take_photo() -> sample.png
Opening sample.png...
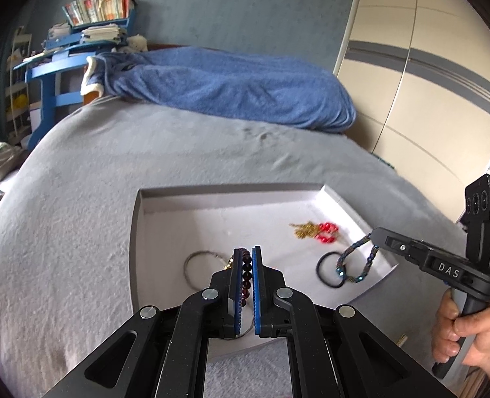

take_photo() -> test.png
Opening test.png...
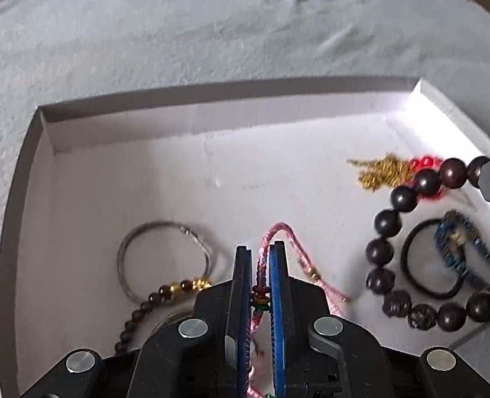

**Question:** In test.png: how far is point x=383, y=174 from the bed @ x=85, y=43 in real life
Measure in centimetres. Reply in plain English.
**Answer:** 31.1 cm

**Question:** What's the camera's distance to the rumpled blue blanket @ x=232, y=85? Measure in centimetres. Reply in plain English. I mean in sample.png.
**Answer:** I'd say 79.0 cm.

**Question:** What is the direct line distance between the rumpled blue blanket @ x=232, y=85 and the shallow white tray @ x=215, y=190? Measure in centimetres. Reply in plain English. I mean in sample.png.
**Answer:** About 73.1 cm apart.

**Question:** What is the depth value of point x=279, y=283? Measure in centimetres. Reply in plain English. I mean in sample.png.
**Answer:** 8.5 cm from the camera.

